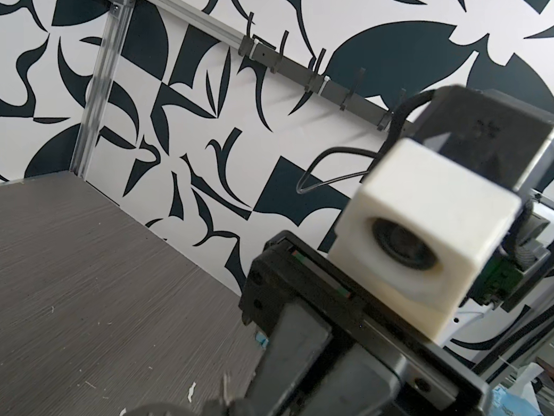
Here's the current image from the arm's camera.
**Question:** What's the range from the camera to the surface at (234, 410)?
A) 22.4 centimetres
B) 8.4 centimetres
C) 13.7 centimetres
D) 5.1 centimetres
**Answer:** B

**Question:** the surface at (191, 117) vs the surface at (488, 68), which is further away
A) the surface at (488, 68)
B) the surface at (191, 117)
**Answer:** B

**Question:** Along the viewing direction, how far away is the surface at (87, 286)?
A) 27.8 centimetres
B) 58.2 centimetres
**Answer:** B

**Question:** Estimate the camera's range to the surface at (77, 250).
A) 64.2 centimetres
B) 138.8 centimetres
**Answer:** A

